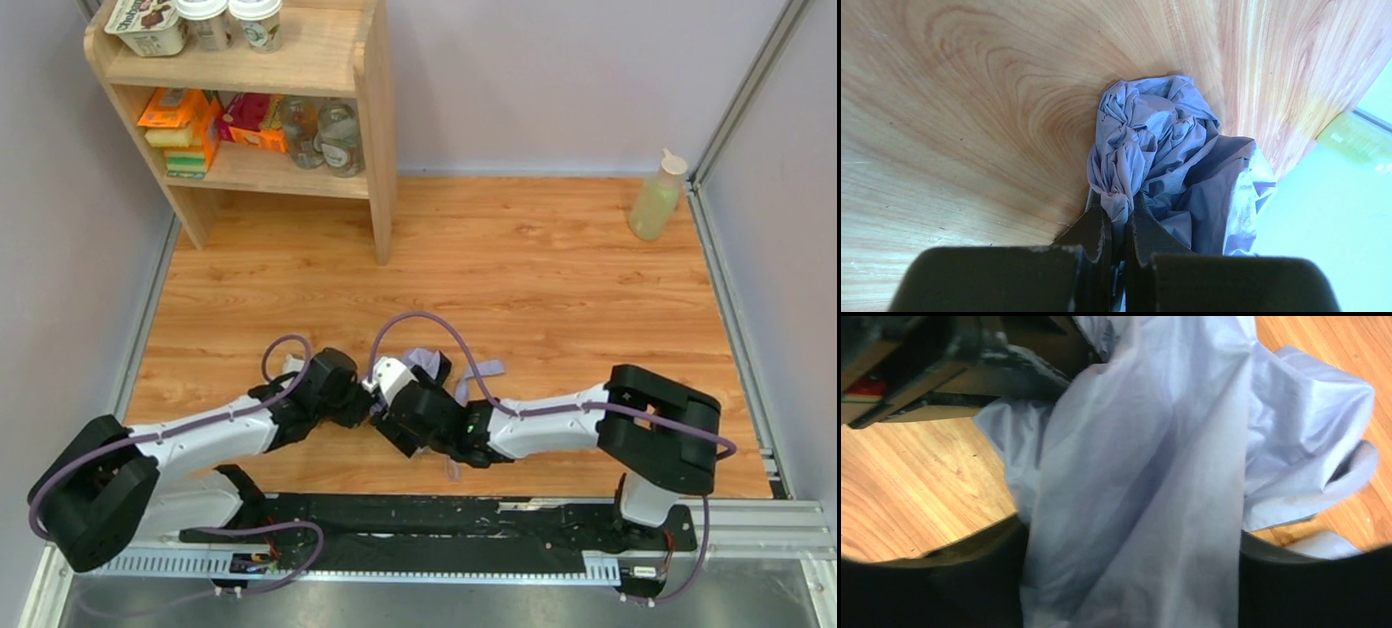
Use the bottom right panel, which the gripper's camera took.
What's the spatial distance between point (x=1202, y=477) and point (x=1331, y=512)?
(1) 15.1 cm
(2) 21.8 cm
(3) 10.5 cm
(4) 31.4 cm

(1)

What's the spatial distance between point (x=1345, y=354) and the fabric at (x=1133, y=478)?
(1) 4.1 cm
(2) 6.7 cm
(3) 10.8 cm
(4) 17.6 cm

(4)

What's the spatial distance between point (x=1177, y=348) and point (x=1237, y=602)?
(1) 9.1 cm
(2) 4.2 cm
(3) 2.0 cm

(1)

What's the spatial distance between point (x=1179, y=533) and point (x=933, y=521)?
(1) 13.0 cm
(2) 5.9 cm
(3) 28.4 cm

(1)

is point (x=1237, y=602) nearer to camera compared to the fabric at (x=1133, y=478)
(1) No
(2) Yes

(2)

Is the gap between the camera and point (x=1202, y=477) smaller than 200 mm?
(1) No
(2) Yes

(2)

